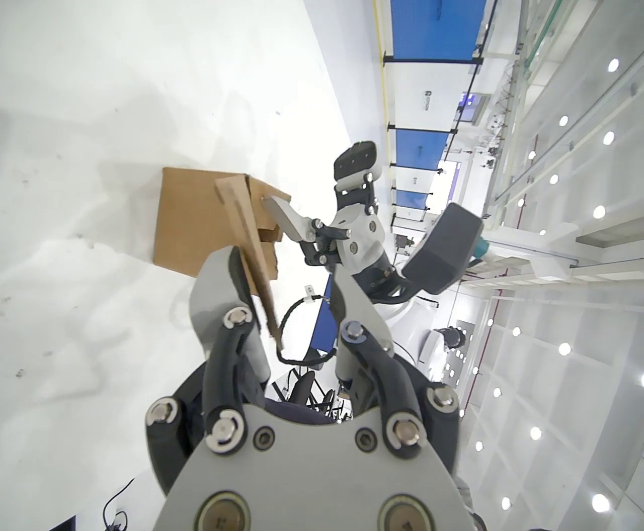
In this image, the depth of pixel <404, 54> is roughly 271 centimeters.
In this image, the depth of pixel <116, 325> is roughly 19 centimeters.
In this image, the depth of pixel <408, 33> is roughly 245 centimeters.
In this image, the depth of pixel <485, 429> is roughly 496 centimeters.
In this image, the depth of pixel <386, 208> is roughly 565 centimeters.
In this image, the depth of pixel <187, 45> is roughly 18 centimeters.
